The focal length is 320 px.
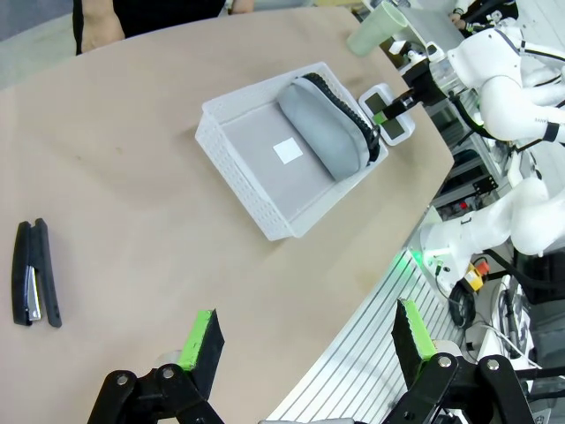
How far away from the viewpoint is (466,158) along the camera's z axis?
6.533 feet

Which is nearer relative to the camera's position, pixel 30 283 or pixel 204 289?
pixel 30 283

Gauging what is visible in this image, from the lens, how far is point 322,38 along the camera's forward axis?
27.86 inches

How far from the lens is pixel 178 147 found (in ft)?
1.422

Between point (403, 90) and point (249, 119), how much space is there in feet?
1.831

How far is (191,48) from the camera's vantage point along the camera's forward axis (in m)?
0.493

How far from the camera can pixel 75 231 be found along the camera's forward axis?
32.9 cm

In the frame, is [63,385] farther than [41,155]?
No

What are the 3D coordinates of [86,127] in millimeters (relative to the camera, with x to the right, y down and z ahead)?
(-264, -121, 367)

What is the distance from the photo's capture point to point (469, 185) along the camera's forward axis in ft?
5.839

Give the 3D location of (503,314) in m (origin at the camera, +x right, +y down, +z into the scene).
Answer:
(0.752, 0.329, 0.877)

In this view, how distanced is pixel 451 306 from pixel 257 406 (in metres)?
0.764

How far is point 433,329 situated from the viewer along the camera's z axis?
82.7 centimetres

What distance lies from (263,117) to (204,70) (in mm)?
132

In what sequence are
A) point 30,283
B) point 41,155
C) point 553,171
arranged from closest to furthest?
point 30,283
point 41,155
point 553,171

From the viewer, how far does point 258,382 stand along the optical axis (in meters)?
0.394

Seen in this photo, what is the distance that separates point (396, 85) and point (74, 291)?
2.938 ft

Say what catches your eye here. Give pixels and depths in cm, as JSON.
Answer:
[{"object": "pale green cup", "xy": [378, 26], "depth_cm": 66.5}, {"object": "basket", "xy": [233, 176], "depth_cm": 43.1}]
